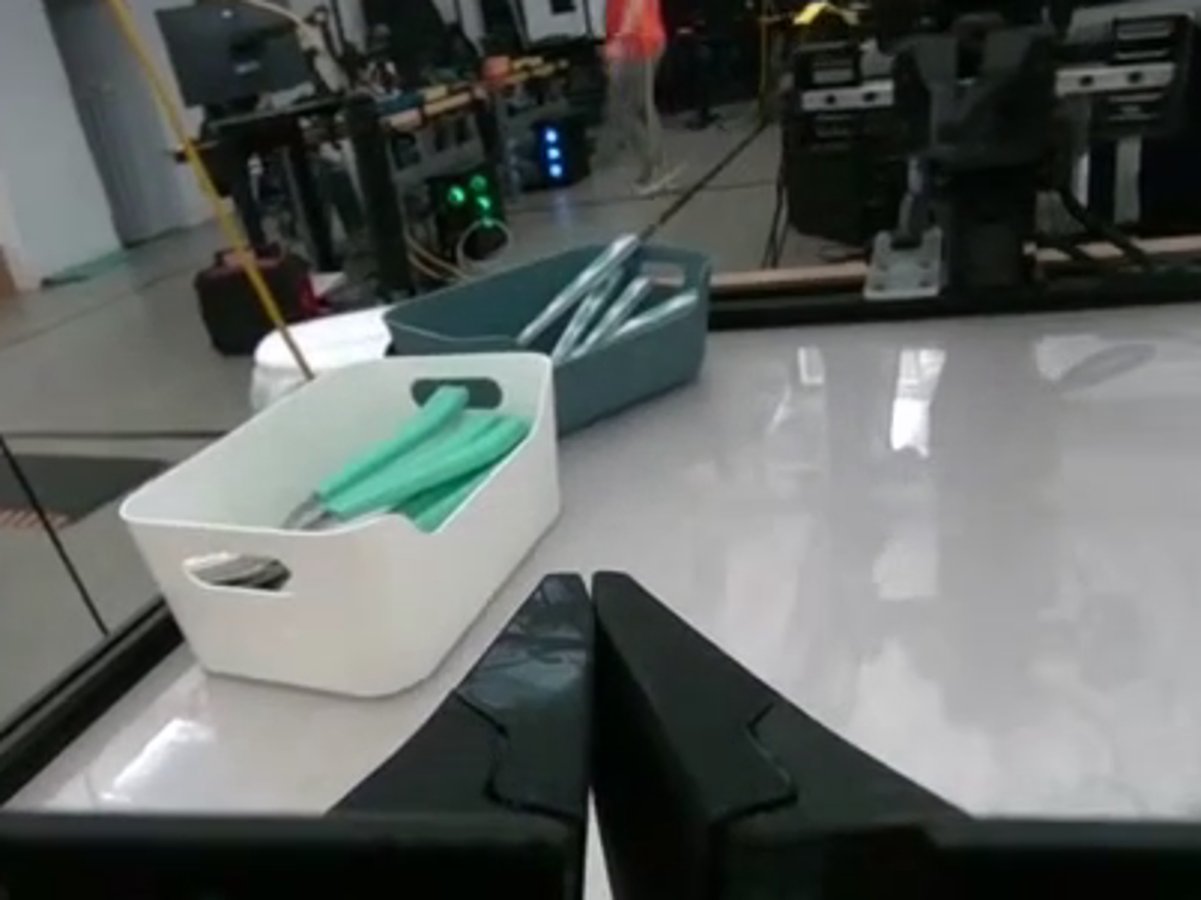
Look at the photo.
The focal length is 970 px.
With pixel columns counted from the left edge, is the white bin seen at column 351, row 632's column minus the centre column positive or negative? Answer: Negative
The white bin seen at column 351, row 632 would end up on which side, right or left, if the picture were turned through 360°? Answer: Left
